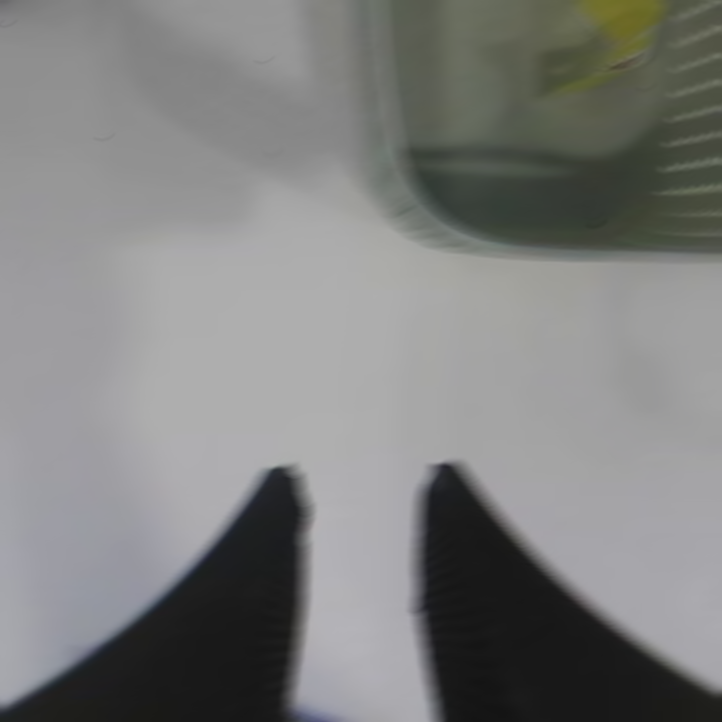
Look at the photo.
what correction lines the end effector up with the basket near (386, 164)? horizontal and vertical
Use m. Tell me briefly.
Approximately 0.011 metres right and 0.026 metres up.

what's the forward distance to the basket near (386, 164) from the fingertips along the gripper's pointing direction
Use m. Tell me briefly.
The basket near (386, 164) is 0.131 metres ahead.

